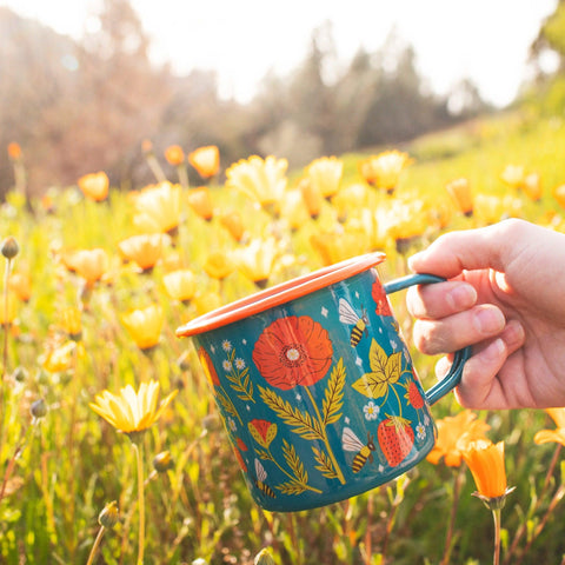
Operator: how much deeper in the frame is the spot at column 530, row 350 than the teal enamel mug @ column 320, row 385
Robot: 129 mm
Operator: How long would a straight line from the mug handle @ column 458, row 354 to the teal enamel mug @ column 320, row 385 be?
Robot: 99 mm
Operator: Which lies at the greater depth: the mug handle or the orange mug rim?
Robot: the mug handle
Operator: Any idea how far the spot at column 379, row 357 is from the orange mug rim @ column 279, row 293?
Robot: 52 mm
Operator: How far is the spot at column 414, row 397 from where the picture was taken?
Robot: 394 mm
